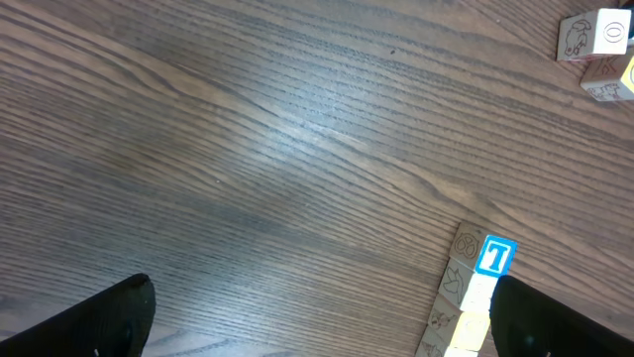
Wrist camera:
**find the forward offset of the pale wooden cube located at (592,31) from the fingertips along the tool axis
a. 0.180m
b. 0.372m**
a.

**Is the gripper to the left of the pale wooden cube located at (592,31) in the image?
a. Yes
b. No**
a.

